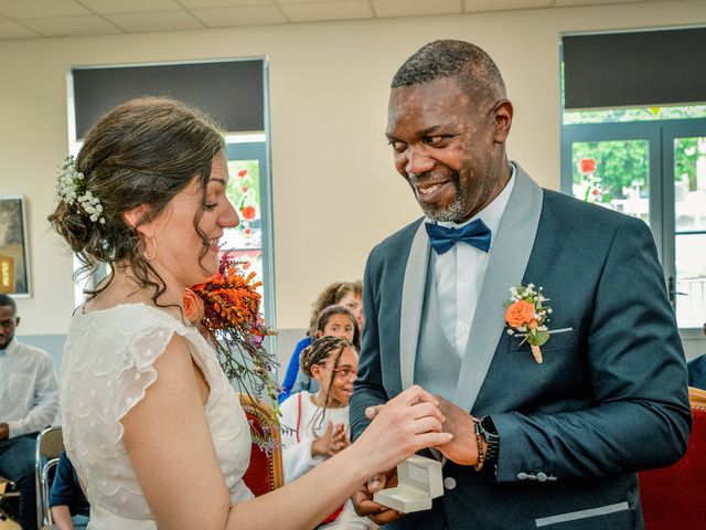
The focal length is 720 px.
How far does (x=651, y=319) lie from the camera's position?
1.45 m

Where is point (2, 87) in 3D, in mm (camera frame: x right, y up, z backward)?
(-3577, 1808, -7371)

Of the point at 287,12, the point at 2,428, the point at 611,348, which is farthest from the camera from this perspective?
the point at 287,12

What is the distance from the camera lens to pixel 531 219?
163 centimetres

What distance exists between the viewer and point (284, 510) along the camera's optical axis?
1405 mm

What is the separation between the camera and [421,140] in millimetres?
1651

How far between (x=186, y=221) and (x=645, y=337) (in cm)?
97

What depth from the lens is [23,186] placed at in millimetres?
7340

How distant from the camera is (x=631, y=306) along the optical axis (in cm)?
145

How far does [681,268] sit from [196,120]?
6292 millimetres

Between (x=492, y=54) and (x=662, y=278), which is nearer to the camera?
(x=662, y=278)

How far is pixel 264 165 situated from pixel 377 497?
5.88m

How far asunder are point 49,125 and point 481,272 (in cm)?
671

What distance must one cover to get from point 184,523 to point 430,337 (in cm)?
69

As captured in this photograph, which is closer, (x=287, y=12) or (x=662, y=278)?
(x=662, y=278)

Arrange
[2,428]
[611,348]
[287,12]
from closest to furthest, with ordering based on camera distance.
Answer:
1. [611,348]
2. [2,428]
3. [287,12]

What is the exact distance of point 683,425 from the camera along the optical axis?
1484 mm

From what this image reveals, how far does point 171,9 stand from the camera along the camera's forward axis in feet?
21.4

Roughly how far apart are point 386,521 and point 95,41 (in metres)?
6.81

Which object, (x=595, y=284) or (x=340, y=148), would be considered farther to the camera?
(x=340, y=148)

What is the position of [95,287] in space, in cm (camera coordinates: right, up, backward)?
(-58, -5, -162)

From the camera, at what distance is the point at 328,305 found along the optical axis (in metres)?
5.26

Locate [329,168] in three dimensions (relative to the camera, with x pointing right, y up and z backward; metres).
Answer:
(-0.23, 0.93, -6.97)
